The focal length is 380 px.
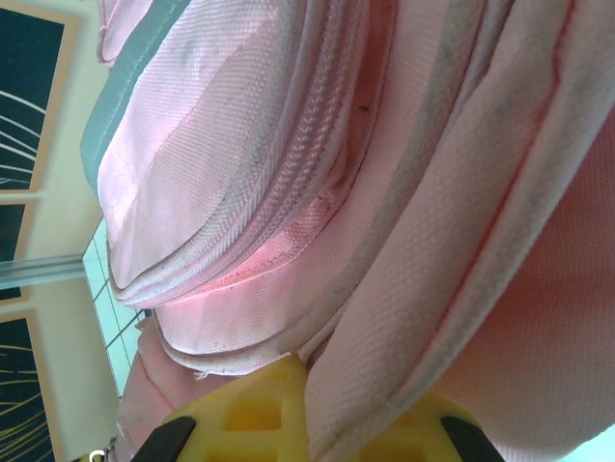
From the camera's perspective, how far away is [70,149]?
537mm

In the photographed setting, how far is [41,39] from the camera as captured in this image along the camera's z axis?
1.283ft

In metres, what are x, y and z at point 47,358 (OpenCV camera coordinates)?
(-0.507, 0.248, 0.735)

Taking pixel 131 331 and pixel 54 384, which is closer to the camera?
pixel 131 331

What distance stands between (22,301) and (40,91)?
20.11 inches

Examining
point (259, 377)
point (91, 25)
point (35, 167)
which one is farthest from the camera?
point (35, 167)

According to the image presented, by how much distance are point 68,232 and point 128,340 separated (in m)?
0.248

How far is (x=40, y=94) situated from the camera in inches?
17.54

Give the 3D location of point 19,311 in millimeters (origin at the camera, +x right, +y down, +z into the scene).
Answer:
(-570, 160, 747)

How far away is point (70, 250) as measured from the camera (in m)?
0.792

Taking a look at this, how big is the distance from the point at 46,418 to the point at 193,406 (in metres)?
0.836

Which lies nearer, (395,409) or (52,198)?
(395,409)

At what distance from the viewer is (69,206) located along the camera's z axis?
65.6cm

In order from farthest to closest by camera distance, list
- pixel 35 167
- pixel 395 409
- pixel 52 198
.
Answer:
pixel 52 198
pixel 35 167
pixel 395 409

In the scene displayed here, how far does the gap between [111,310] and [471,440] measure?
771mm

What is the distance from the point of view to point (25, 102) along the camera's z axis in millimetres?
449

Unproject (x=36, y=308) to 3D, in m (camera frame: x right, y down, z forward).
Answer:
(-0.550, 0.158, 0.764)

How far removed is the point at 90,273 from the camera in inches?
30.55

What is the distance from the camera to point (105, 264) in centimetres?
70.4

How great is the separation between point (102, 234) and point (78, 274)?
0.672 ft

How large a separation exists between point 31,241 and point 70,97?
384 millimetres

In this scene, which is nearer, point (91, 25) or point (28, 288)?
point (91, 25)

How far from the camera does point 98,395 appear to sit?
743mm
